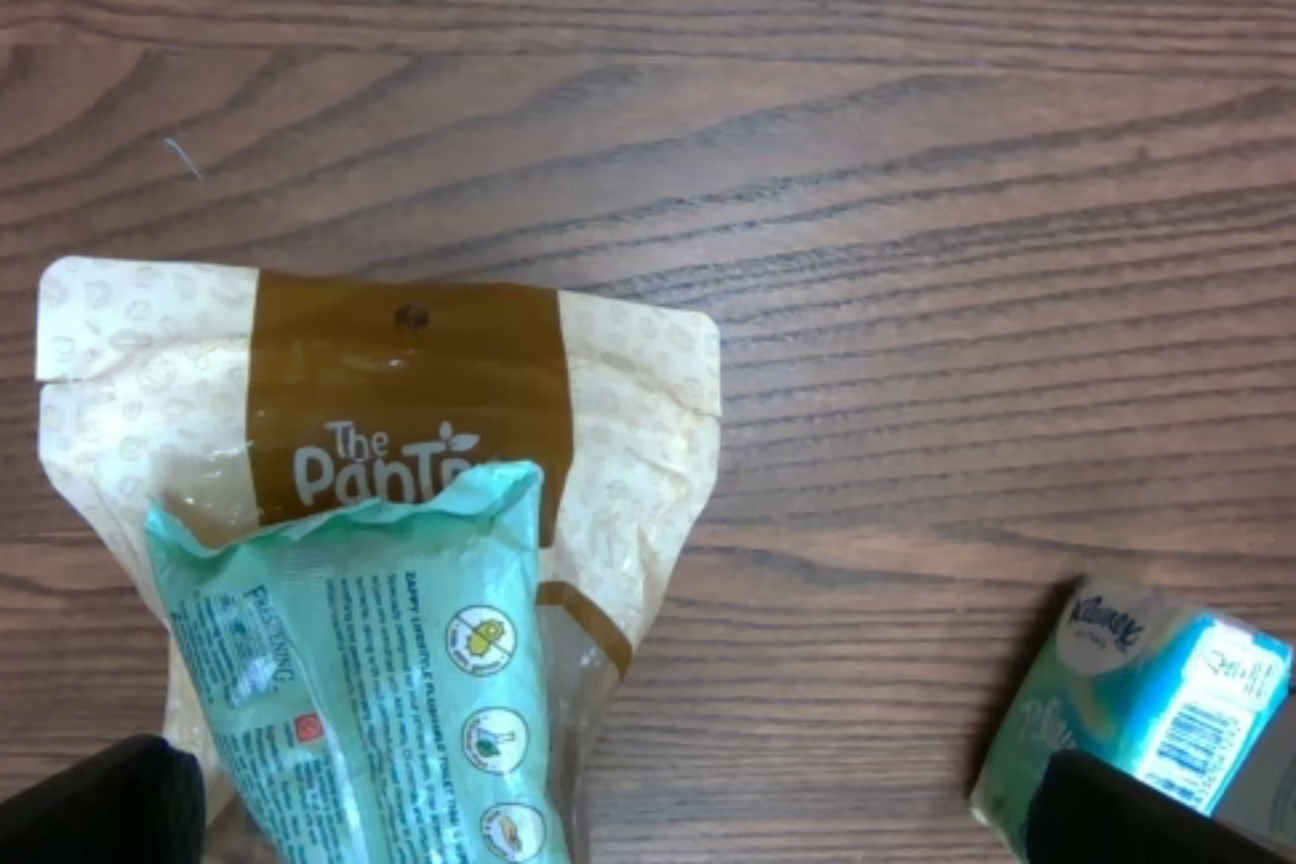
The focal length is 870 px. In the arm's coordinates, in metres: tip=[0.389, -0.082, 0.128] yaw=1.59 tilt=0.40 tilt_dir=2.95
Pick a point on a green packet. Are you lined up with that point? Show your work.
Green packet: pixel (353, 617)
Going straight down, the gripper lands at: (564, 602)
Offset right in the image ≈ -0.040 m
Offset up in the image ≈ 0.005 m
Image right, in the arm's axes = (cos(yaw), sin(yaw)) = (cos(1.59), sin(1.59)) = (-0.019, 1.000)
Image up, in the arm's axes = (-sin(yaw), cos(yaw)) = (-1.000, -0.019)
Move = offset right × image right + offset up × image up = -0.040 × (-0.019, 1.000) + 0.005 × (-1.000, -0.019) = (-0.004, -0.040) m
Goal = tip + move = (0.389, -0.082) + (-0.004, -0.040) = (0.385, -0.122) m
Distance to move = √((-0.004)² + (-0.040)²) = 0.040 m
Lined up (within 0.02 m)? 0.040 ≥ 0.02, so no
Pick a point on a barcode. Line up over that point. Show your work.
Barcode: pixel (1196, 756)
Going straight down, the gripper lands at: (564, 602)
Offset right in the image ≈ 0.139 m
Offset up in the image ≈ -0.033 m
Image right, in the arm's axes = (cos(yaw), sin(yaw)) = (cos(1.59), sin(1.59)) = (-0.019, 1.000)
Image up, in the arm's axes = (-sin(yaw), cos(yaw)) = (-1.000, -0.019)
Move = offset right × image right + offset up × image up = 0.139 × (-0.019, 1.000) + (-0.033) × (-1.000, -0.019) = (0.030, 0.140) m
Goal = tip + move = (0.389, -0.082) + (0.030, 0.140) = (0.419, 0.058) m
Distance to move = √(0.030² + 0.140²) = 0.143 m
Lined up already (within 0.02 m)? 0.143 ≥ 0.02, so no
